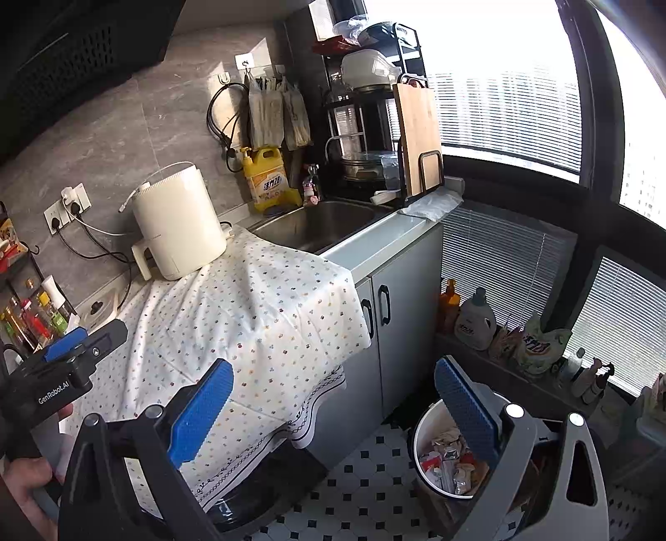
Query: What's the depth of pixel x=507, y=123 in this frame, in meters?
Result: 0.493
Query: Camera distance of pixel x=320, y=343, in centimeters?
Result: 45.5
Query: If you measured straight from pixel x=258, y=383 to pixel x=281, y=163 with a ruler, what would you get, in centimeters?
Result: 72.8
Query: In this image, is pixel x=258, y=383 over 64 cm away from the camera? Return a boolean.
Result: False
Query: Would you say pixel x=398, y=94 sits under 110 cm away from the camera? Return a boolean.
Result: True
